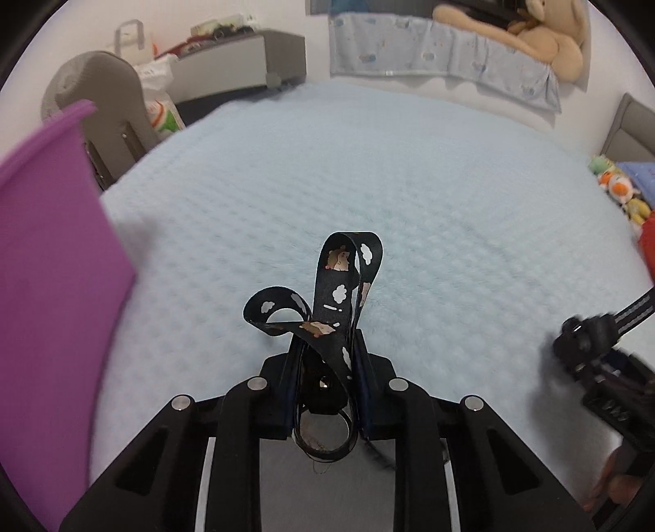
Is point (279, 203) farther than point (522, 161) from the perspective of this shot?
No

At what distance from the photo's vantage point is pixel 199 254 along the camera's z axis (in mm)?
228

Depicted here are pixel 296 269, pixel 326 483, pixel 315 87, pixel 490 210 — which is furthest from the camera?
pixel 315 87

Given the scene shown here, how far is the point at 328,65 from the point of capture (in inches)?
33.11

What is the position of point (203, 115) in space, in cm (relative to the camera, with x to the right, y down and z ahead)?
(-47.3, -60.2, 72.5)

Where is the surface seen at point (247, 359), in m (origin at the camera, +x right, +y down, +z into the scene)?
(-0.056, 0.060, 0.163)

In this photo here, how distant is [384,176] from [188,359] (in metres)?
0.309

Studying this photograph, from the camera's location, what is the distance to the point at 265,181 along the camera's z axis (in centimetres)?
31.0

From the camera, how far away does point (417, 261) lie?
22.1cm

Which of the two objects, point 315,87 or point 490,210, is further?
point 315,87

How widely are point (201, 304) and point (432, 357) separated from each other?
0.188m

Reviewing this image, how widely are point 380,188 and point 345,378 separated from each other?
260 millimetres

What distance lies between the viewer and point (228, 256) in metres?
0.226

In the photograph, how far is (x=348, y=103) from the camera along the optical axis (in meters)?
0.617

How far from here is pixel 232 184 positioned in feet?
1.016

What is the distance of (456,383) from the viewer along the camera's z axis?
14.8 centimetres

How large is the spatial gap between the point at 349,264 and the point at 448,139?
50.5 centimetres

